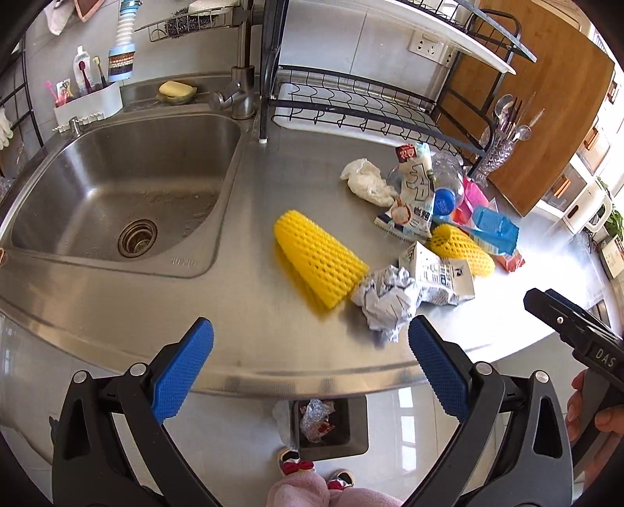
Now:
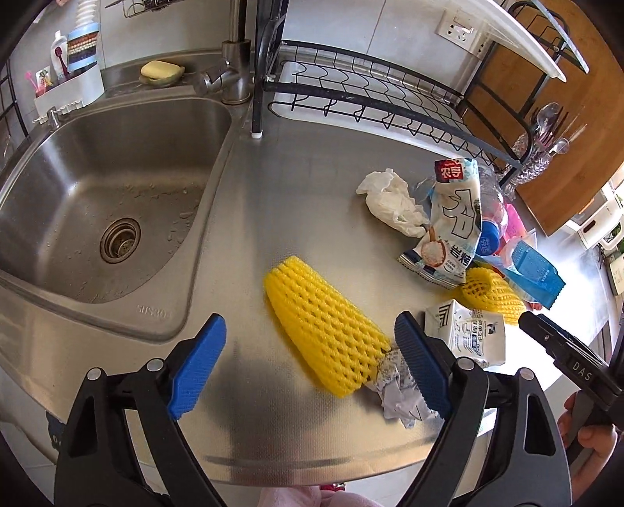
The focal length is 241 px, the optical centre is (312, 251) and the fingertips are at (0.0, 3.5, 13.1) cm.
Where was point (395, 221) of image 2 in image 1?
[369, 194]
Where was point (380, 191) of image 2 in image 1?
[357, 173]
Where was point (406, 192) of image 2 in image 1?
[378, 175]
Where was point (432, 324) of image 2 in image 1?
[404, 264]
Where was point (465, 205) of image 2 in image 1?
[421, 177]
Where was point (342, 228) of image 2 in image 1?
[331, 206]
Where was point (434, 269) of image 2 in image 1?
[402, 226]
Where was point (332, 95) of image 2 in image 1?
[319, 107]
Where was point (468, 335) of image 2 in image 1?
[437, 274]
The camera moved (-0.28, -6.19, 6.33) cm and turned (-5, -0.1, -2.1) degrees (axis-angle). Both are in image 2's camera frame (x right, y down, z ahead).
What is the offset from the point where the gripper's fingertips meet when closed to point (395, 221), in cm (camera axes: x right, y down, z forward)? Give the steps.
Match in image 1: (369, 194)
Lens distortion: small
Without the rotation = (369, 194) rotated by (5, 0.1, 2.1) degrees = (373, 173)
Disparity in y = 173 - 221 = -48 px
Pixels from centre = 173 - 251 = -78 px
Depth = (focal length × move down - pixels from centre × move ahead) / disparity = (241 × (-6.19) - (-78) × 6.33) / (-48) = (-1491.79 - (-493.74)) / (-48) = -998.05 / (-48) = 20.8 cm
Right of the camera ≈ 7.5 cm
Down from the camera ≈ -2.7 cm
Offset = (right, down, depth) - fingertips = (7.5, -2.7, 20.8) - (0.0, 3.5, 13.1) = (7.5, -6.2, 7.7) cm
Would closing now pinch that exact spot? no
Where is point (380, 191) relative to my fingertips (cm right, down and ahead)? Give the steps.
Match in image 1: (357, 173)
Lens distortion: small
Without the rotation = (357, 173) rotated by (5, 0.1, 2.1) degrees = (362, 151)
Disparity in y = 151 - 191 = -40 px
Pixels from centre = 151 - 251 = -100 px
Depth = (focal length × move down - pixels from centre × move ahead) / disparity = (241 × (-6.19) - (-100) × 6.33) / (-40) = (-1491.79 - (-633)) / (-40) = -858.79 / (-40) = 21.5 cm
Right of the camera ≈ 6.4 cm
Down from the camera ≈ -5.6 cm
Offset = (right, down, depth) - fingertips = (6.4, -5.6, 21.5) - (0.0, 3.5, 13.1) = (6.4, -9.1, 8.4) cm
Would closing now pinch that exact spot? no
